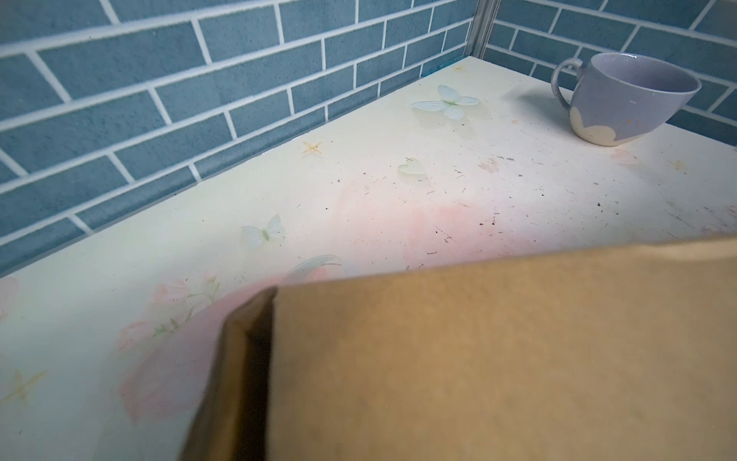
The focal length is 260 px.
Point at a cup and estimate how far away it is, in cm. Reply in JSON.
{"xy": [633, 90], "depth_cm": 30.3}
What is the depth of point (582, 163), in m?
0.345
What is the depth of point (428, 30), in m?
0.485
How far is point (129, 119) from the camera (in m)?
0.261
